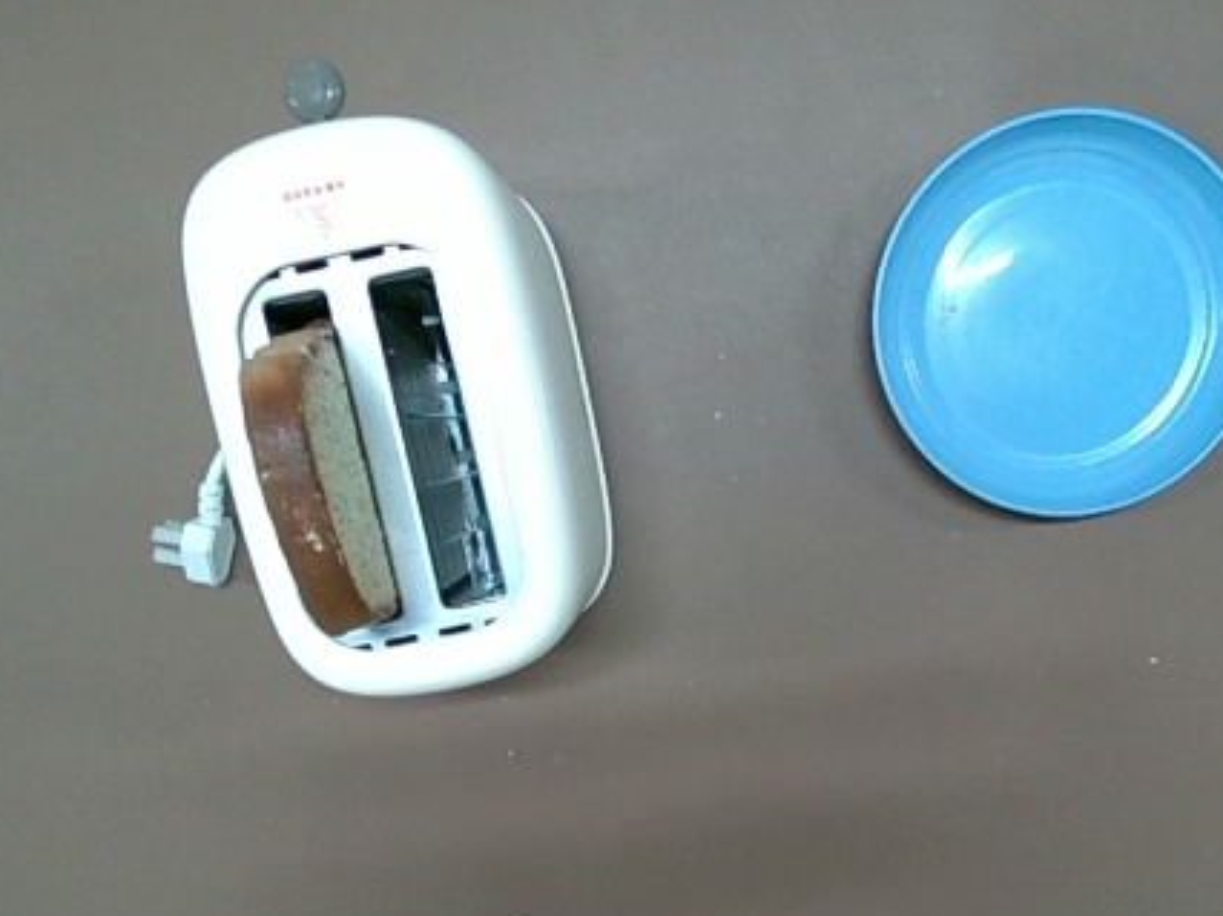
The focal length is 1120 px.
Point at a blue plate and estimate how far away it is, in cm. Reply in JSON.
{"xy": [1075, 271], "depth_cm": 56.3}
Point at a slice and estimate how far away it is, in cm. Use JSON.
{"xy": [297, 389], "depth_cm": 36.5}
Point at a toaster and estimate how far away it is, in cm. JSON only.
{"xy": [371, 228], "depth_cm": 41.3}
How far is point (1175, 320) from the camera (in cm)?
56.5
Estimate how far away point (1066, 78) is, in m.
0.555
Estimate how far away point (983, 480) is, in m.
0.572
